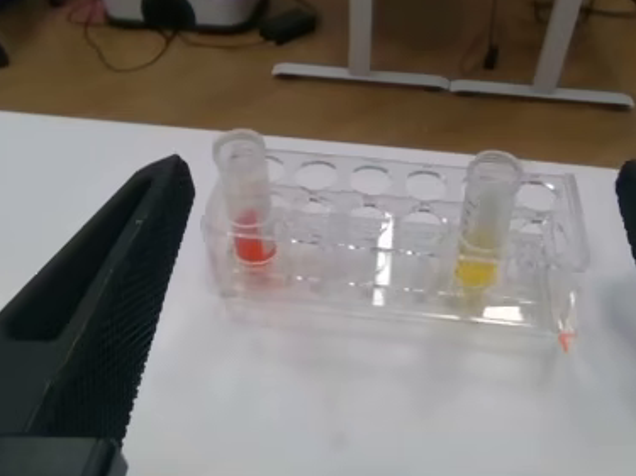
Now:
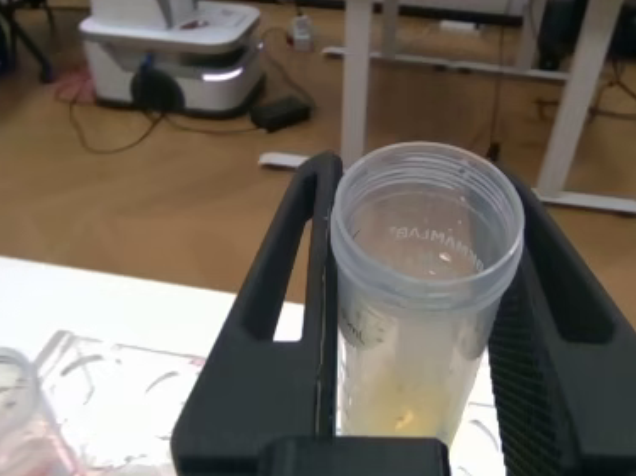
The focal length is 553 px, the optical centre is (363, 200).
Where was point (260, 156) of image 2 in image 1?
[272, 67]
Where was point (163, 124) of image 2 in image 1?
[177, 41]
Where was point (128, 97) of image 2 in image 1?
[139, 16]
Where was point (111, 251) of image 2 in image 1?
hidden
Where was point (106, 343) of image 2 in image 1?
hidden
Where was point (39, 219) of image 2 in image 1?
hidden
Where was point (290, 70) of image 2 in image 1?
out of view
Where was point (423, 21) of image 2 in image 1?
out of view
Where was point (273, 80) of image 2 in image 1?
out of view
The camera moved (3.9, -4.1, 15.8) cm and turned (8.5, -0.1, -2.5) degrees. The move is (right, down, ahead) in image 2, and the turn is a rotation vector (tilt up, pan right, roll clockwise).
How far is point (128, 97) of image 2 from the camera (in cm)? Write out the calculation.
Match in image 1: (139, 16)
Lens distortion: small
Without the rotation = (139, 16) rotated by (-8.5, 0.1, 2.5) degrees = (155, 94)
Disparity in x = 155 - 128 = 27 px
Pixels from centre = 155 - 363 = -208 px
Depth = (focal length × move right - pixels from centre × move ahead) / disparity = (553 × 3.9 - (-208) × 15.8) / 27 = (2156.7 - (-3286.4)) / 27 = 5443.1 / 27 = 201.6 cm
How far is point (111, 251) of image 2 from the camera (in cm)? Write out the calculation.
Match in image 1: hidden, so can't triangulate
Depth by eye ≈ 140.5 cm
